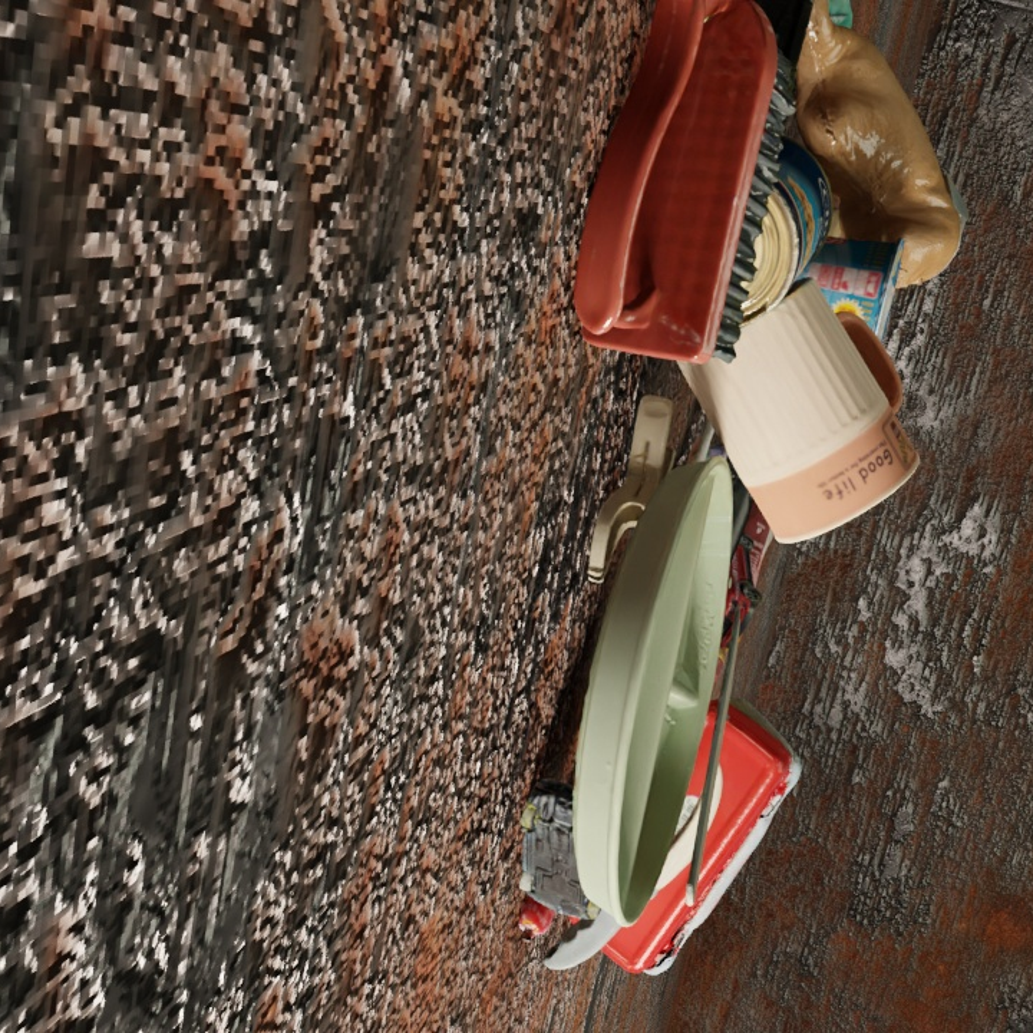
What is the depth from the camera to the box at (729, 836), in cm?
92.4
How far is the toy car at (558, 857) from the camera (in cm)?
70.5
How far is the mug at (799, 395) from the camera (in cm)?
66.0
